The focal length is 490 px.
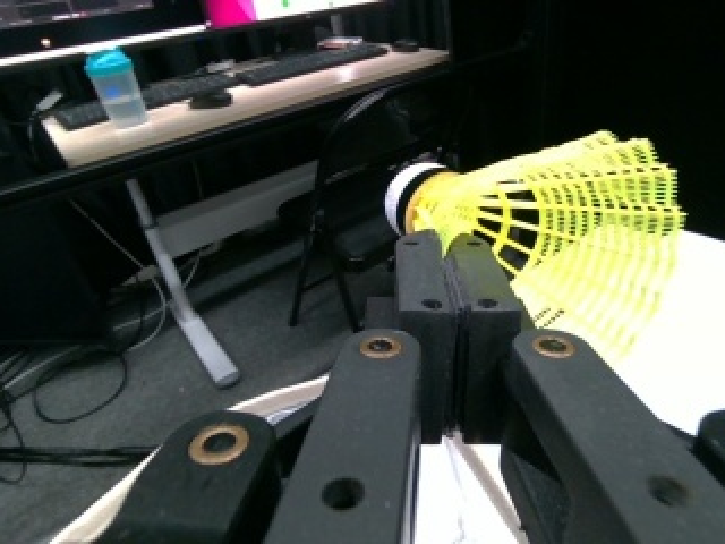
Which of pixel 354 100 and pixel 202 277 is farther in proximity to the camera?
pixel 202 277

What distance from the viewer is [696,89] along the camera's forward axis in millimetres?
1041

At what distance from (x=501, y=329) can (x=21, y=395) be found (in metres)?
1.83

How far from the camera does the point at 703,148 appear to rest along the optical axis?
108.3cm

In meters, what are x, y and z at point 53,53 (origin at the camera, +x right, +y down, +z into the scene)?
(-0.750, -0.533, 1.250)

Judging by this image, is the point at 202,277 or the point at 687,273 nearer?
the point at 687,273

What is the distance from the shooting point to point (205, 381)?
58.34 inches

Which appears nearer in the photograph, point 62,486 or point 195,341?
point 62,486

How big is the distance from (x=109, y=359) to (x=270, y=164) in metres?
0.88

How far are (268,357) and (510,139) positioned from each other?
3.326 feet

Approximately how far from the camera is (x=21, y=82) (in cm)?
130.2

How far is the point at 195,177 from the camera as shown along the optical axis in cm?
169.7

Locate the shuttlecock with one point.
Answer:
(560,239)

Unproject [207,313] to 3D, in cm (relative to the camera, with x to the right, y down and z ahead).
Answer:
(-53.9, 14.7, 176.8)

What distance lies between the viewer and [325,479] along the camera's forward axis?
0.05 metres

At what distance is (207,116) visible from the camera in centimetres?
109.0

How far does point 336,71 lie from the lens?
52.71 inches

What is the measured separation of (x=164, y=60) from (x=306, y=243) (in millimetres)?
870
